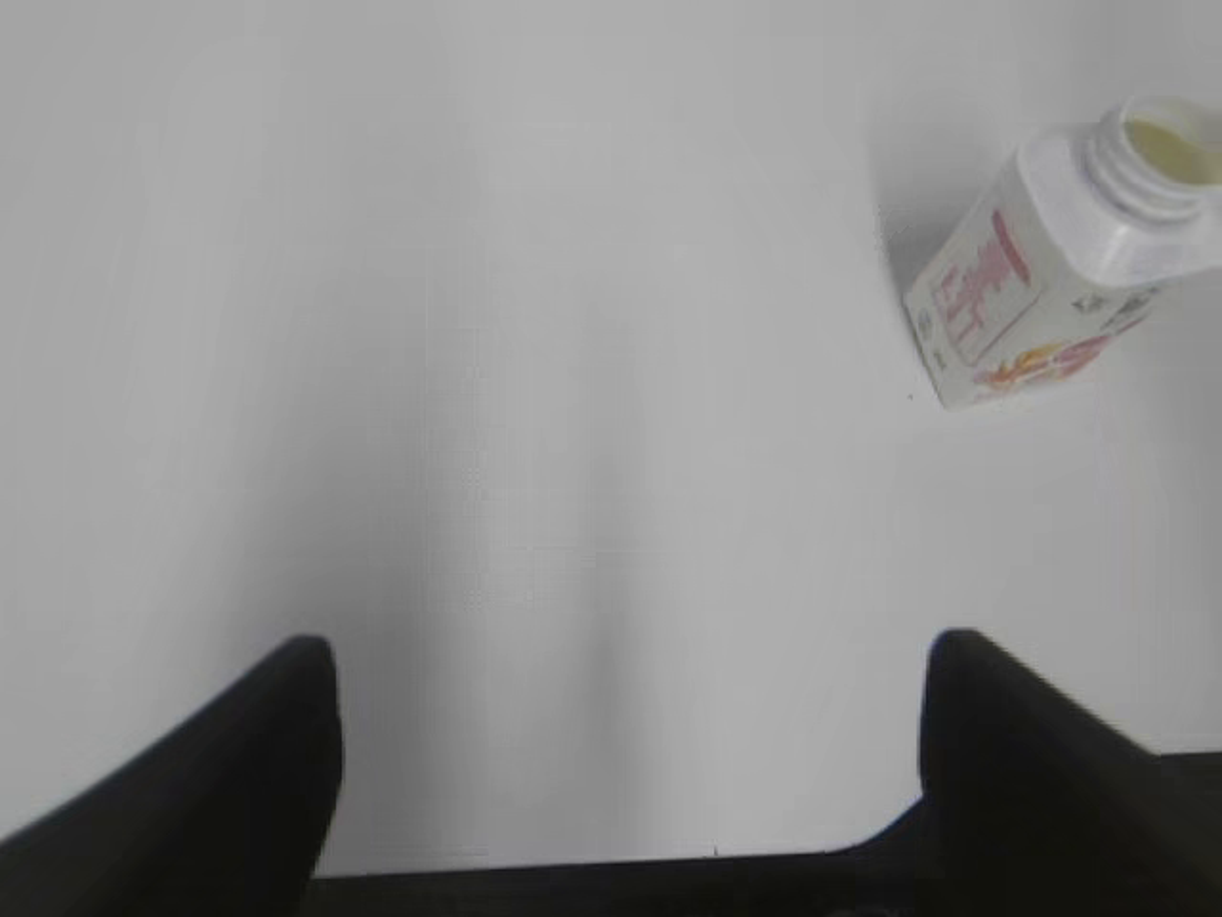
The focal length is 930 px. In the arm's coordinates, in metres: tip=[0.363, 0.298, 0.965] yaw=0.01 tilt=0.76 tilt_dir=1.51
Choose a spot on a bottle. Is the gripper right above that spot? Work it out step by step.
Bottle: at (1100, 211)
Going straight down, the gripper lands at: (582, 776)
Gap right in the image: about 0.134 m
Gap up in the image: about 0.142 m
Image right, in the arm's axes = (cos(yaw), sin(yaw)) = (cos(0.01), sin(0.01)) = (1.000, 0.010)
Image up, in the arm's axes = (-sin(yaw), cos(yaw)) = (-0.010, 1.000)
Move = gap right * image right + gap up * image up = 0.134 * (1.000, 0.010) + 0.142 * (-0.010, 1.000) = (0.133, 0.143) m
Goal = tip + move = (0.363, 0.298) + (0.133, 0.143) = (0.496, 0.441) m
Length of the move = sqrt(0.133^2 + 0.143^2) = 0.195 m
Lined up (within 0.02 m)? 0.195 >= 0.02, so no
